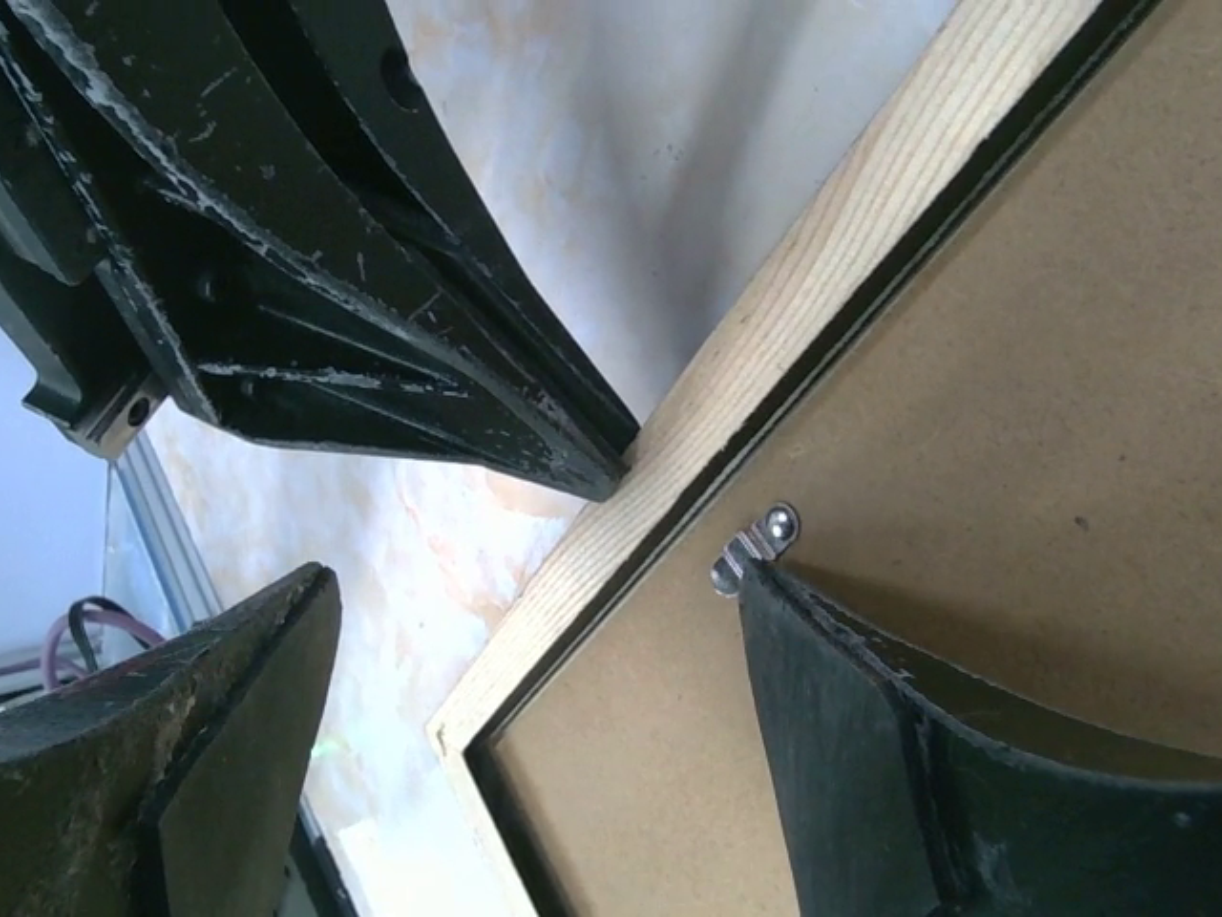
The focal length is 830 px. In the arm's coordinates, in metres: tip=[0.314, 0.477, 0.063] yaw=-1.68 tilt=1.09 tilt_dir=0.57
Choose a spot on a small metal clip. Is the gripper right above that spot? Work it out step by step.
Small metal clip: at (760, 543)
Where the gripper would land: (644, 557)
Offset right in the picture ≈ 0.024 m
Offset up in the picture ≈ 0.007 m
Picture right, in the arm's axes = (cos(yaw), sin(yaw)) = (cos(-1.68), sin(-1.68)) = (-0.109, -0.994)
Picture up, in the arm's axes = (-sin(yaw), cos(yaw)) = (0.994, -0.109)
Move = offset right * picture right + offset up * picture up = 0.024 * (-0.109, -0.994) + 0.007 * (0.994, -0.109) = (0.004, -0.025) m
New position = tip + move = (0.314, 0.477) + (0.004, -0.025) = (0.318, 0.452) m
Distance to move = sqrt(0.004^2 + (-0.025)^2) = 0.025 m
Lined up (within 0.02 m)? 0.025 >= 0.02, so no
